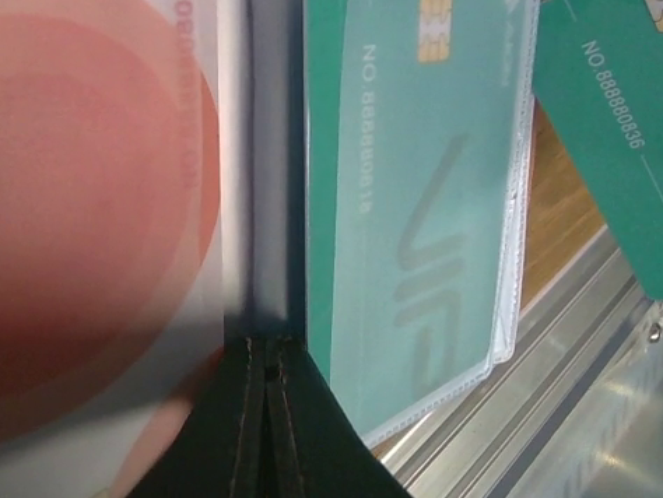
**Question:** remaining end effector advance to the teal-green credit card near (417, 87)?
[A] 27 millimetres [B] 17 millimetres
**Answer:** B

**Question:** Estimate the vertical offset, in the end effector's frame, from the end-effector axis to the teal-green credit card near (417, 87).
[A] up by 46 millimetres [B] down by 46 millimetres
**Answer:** A

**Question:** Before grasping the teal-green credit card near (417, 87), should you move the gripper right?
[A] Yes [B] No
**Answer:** A

